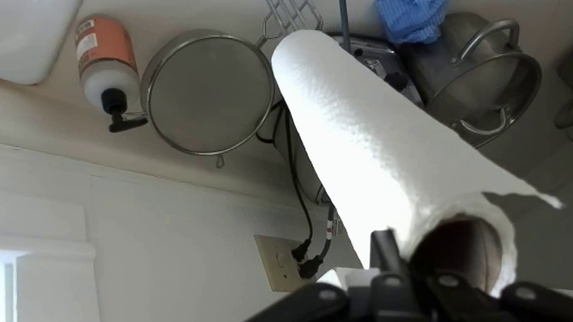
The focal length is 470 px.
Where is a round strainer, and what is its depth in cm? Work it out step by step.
Position in the image: (207, 84)
Edge pixels: (182, 151), (230, 36)
Apparent size = sqrt((230 - 182)^2 + (151 - 36)^2) = 125 px
Real size ≈ 19.1 cm
Distance = focal length * real size / apparent size = 470 * 19.1 / 125 = 71.8 cm
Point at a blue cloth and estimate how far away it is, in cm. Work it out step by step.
Position in the image: (410, 6)
Edge pixels: (377, 10), (444, 10)
Apparent size = 444 - 377 = 67 px
Real size ≈ 10.3 cm
Distance = focal length * real size / apparent size = 470 * 10.3 / 67 = 72.3 cm
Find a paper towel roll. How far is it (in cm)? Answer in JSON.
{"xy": [404, 174], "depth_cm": 16.1}
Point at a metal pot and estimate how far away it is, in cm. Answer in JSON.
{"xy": [475, 75], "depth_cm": 74.4}
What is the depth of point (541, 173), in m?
1.429
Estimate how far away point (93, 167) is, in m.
0.670
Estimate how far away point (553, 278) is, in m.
1.360
